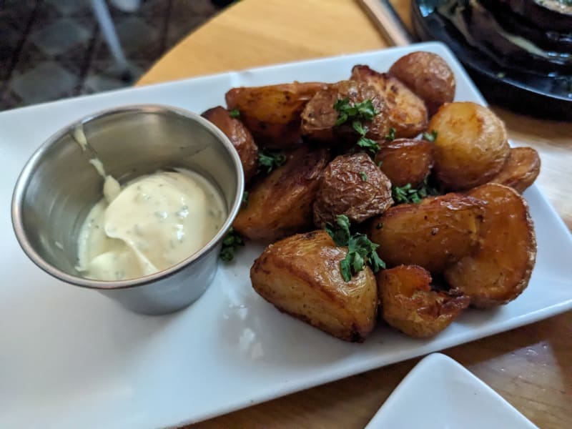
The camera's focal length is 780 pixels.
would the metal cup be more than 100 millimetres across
no
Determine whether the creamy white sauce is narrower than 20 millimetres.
no
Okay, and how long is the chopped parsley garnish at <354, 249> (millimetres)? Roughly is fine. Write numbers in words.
eighteen millimetres
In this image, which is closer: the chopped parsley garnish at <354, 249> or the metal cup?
the chopped parsley garnish
